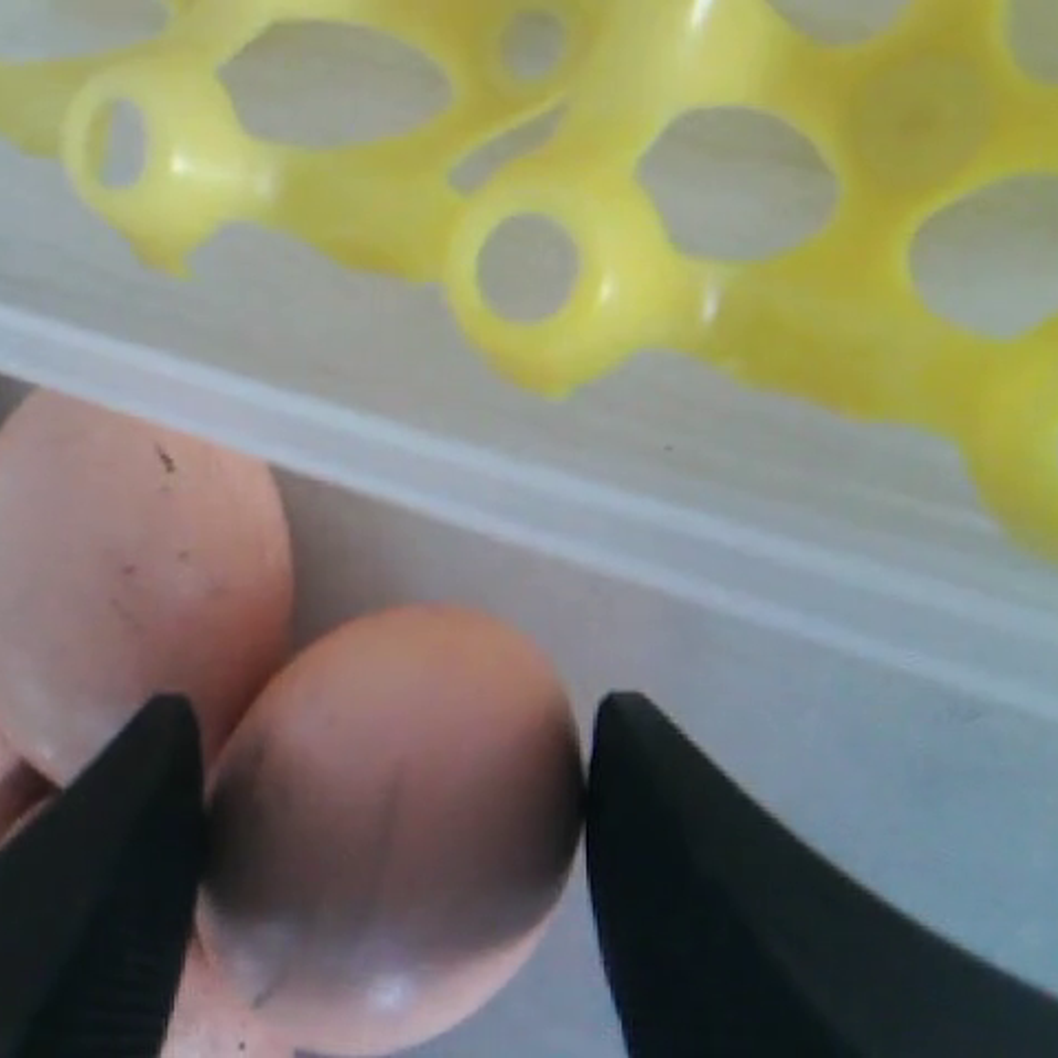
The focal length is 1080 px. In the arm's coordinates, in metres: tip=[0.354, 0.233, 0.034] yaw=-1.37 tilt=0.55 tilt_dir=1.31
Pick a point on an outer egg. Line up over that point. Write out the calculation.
Outer egg: pixel (384, 816)
Going straight down, the gripper lands at: (399, 771)
Error right in the image ≈ 0.005 m
Error up in the image ≈ 0.000 m
Image right, in the arm's axes = (cos(yaw), sin(yaw)) = (cos(-1.37), sin(-1.37)) = (0.199, -0.980)
Image up, in the arm's axes = (-sin(yaw), cos(yaw)) = (0.980, 0.199)
Move = error right * image right + error up * image up = 0.005 * (0.199, -0.980) + 0.000 * (0.980, 0.199) = (0.001, -0.005) m
Target = tip + move = (0.354, 0.233) + (0.001, -0.005) = (0.355, 0.228) m
Length of the move = sqrt(0.001^2 + (-0.005)^2) = 0.005 m
Lined up before the move (within 0.02 m)? 0.005 < 0.02, so yes
